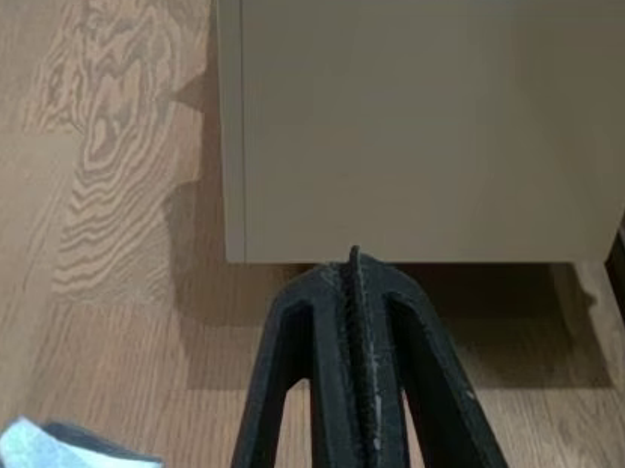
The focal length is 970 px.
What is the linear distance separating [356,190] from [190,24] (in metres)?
0.691

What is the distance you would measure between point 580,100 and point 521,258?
0.179 m

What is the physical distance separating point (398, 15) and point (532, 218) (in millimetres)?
258

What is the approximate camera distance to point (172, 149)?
1.260 meters

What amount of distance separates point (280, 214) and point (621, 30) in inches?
13.01

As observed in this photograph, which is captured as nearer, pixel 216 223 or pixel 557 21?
pixel 557 21

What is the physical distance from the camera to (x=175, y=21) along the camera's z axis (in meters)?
1.492

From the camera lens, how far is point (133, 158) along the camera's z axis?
124.1cm

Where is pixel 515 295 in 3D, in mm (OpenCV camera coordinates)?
(222, 68, 1096)

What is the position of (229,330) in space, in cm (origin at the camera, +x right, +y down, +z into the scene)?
(-9.3, 10.1, 102.9)

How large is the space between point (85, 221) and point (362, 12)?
1.643 ft

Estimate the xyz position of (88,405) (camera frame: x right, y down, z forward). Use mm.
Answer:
(-227, 169, 945)

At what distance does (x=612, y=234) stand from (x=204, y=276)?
17.13 inches

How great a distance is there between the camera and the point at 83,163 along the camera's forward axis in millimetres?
1231

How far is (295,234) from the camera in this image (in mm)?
929

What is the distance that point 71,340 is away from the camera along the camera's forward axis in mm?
1007

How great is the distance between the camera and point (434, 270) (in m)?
1.128

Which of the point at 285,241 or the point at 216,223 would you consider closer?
the point at 285,241

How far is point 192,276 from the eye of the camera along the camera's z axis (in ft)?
3.572

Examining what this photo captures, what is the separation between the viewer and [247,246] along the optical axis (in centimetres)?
93.8
